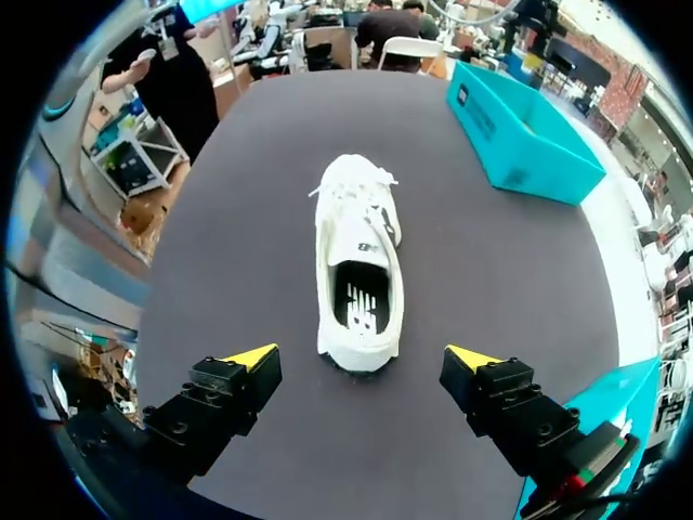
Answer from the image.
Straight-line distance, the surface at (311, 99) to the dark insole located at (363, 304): 56 centimetres.
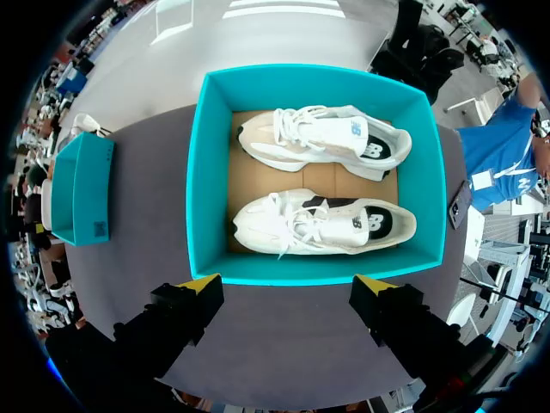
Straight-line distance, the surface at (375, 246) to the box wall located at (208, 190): 26 centimetres.
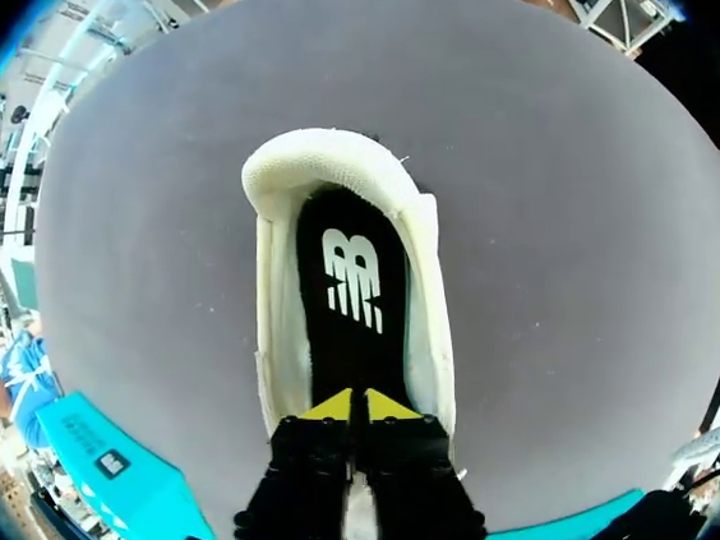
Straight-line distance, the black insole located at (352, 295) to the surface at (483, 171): 13 centimetres.
